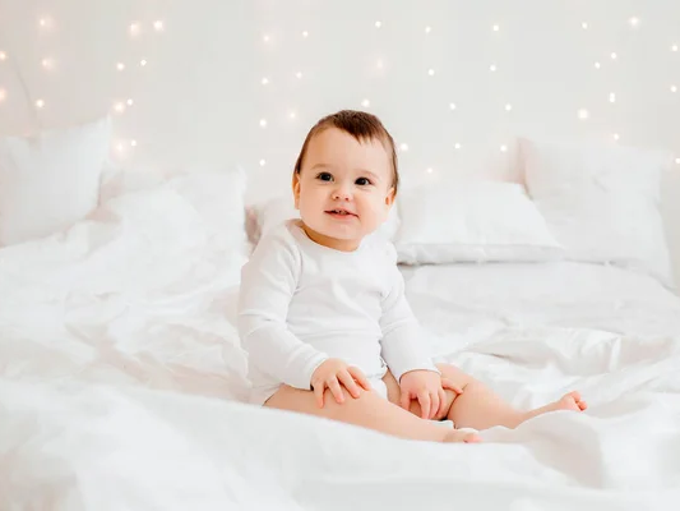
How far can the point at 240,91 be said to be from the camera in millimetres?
2513

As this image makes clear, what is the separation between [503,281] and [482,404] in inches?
40.2

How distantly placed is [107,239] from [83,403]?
1.21 metres

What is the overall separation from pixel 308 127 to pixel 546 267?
93 centimetres

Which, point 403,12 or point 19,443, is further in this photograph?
point 403,12

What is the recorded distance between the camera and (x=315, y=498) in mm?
677

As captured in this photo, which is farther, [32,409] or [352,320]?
[352,320]

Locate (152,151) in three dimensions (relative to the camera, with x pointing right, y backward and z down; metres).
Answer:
(-0.62, -2.50, -0.34)

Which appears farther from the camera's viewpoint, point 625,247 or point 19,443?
point 625,247

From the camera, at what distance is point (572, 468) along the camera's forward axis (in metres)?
0.72

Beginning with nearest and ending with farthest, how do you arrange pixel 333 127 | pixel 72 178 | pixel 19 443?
pixel 19 443
pixel 333 127
pixel 72 178

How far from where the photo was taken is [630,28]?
2608 mm

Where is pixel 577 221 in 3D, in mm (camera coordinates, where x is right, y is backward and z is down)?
(751, -2369, -107)

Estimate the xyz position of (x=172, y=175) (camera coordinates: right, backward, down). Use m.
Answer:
(-0.51, -2.31, -0.24)

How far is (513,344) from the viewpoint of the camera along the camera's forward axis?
4.60 ft

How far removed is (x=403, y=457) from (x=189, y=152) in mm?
1970

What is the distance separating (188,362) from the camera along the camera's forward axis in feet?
4.29

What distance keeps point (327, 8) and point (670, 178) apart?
4.40 ft

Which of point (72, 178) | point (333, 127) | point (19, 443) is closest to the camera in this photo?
point (19, 443)

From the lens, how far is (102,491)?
616 millimetres

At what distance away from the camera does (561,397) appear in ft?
3.49

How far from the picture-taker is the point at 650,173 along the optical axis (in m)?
2.49

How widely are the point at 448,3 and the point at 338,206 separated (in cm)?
168
